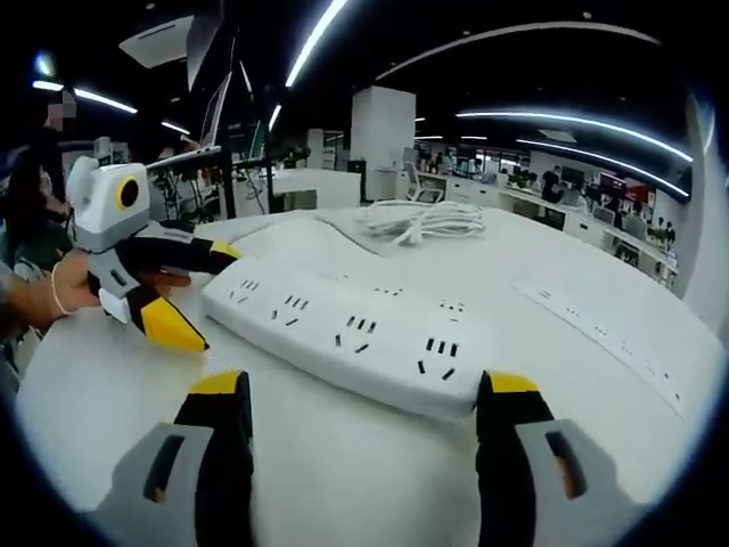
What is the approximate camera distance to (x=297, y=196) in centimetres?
187.3

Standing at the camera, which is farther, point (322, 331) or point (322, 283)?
point (322, 283)

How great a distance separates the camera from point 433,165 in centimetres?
390.9

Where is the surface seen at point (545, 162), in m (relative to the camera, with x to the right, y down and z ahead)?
(4.085, -2.468, 3.824)

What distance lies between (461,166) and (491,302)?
15.149 feet

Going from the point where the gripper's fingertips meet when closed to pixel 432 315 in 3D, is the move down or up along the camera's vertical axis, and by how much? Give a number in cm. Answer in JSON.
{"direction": "up", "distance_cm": 2.9}

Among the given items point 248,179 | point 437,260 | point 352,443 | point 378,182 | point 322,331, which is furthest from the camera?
point 378,182

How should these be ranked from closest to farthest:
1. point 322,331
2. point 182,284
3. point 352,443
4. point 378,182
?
point 352,443 < point 322,331 < point 182,284 < point 378,182

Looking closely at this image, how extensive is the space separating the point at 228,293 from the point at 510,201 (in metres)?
2.85

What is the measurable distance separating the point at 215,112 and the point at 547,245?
3.202ft

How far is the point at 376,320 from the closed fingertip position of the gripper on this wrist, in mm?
29

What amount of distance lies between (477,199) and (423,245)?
242.8 cm

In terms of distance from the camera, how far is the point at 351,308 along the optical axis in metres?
0.15

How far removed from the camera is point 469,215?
41.1cm

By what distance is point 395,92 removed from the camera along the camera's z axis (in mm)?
3934

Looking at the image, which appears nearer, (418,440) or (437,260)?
(418,440)

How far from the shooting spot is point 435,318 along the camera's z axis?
13.7 cm

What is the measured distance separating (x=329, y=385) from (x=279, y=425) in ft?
0.13

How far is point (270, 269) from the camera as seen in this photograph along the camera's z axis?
18.6 cm

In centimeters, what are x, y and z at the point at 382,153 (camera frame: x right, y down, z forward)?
(37.9, -235.8, 435.3)

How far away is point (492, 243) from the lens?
0.39 m

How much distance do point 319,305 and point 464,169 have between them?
4.68 m

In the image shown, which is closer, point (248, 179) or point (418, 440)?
point (418, 440)

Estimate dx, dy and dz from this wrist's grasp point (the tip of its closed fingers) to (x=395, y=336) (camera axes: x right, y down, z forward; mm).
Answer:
(7, -20, 0)

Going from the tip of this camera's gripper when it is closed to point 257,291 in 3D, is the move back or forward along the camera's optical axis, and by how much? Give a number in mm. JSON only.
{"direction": "forward", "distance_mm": 39}

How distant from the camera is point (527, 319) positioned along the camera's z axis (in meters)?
0.18

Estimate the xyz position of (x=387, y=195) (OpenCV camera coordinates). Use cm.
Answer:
(46.9, -145.4, 438.3)
